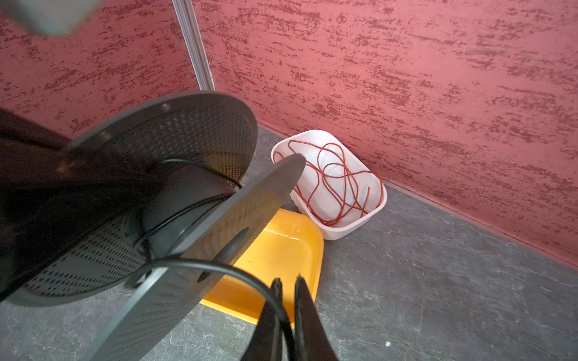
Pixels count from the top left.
> what is distance of pixel (497, 101) to the camera
[a] 65.7 cm
[b] 13.8 cm
[c] 6.3 cm
[d] 30.1 cm
d
> how far pixel (163, 213) from pixel (394, 222)
[a] 71.4 cm
[b] 42.3 cm
b
> What's the range from the camera to pixel (225, 146)?
[a] 37.9 cm
[b] 17.6 cm
b
> Say the depth of pixel (490, 66).
[a] 28.3 cm
[b] 55.4 cm
a
> For my depth test, please say which of pixel (402, 319) and pixel (163, 213) is the farther object.
[a] pixel (163, 213)
[b] pixel (402, 319)
b
> How far from the camera would you say pixel (394, 222) is?
[a] 41.9 cm
[b] 87.6 cm
[c] 9.6 cm
[d] 20.1 cm
a
> Pixel (130, 344) is how far from the camera?
[a] 16.5 cm
[b] 10.0 cm
b
